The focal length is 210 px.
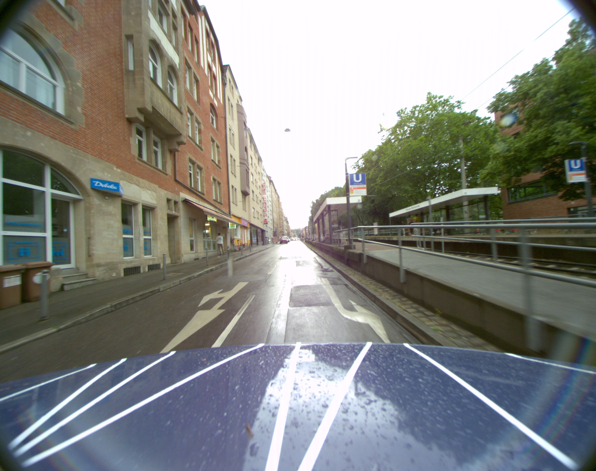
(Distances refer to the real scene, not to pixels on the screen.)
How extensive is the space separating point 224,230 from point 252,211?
11.1 meters

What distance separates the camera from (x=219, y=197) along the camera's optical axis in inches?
764

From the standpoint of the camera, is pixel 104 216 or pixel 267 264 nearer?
pixel 104 216

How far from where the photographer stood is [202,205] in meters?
15.2

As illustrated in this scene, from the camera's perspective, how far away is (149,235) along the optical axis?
9946mm

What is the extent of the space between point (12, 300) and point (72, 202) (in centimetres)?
349

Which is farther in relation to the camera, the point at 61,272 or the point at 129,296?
the point at 61,272

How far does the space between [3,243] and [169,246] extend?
7026mm

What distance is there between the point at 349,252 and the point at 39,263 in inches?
369

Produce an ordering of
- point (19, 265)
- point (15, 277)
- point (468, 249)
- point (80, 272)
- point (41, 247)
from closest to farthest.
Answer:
point (15, 277) < point (19, 265) < point (41, 247) < point (80, 272) < point (468, 249)

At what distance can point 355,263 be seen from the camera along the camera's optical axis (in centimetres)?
779

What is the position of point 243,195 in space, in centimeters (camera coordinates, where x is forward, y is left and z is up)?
(2782, 744, 560)

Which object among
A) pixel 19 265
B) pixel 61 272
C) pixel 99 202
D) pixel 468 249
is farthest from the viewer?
pixel 468 249

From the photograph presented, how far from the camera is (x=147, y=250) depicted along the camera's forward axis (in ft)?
32.5

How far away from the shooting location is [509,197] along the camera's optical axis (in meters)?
27.7

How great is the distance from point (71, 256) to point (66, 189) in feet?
10.1

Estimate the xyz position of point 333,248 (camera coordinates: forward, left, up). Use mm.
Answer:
(11991, -1941, -615)

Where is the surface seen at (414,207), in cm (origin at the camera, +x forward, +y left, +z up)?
(1913, -1051, 274)

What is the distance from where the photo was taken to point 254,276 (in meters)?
9.12

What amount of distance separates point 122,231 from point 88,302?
4178 millimetres

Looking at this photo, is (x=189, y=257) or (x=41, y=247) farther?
(x=189, y=257)

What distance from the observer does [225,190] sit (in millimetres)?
20475

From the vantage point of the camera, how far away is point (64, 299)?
218 inches
